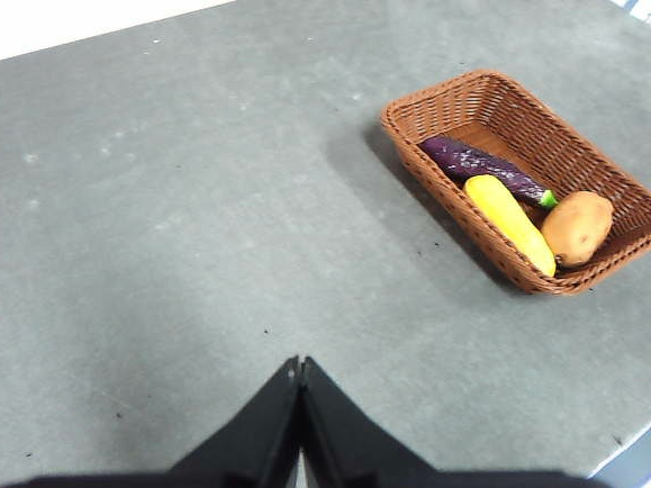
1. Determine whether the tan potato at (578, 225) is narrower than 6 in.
yes
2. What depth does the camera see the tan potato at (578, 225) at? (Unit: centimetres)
50.6 cm
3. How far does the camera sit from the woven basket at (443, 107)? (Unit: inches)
24.6 in
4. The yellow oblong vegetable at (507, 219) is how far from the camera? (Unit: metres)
0.509 m
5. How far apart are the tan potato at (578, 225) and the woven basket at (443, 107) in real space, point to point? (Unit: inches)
8.6 in
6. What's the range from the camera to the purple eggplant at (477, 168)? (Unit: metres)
0.570 m
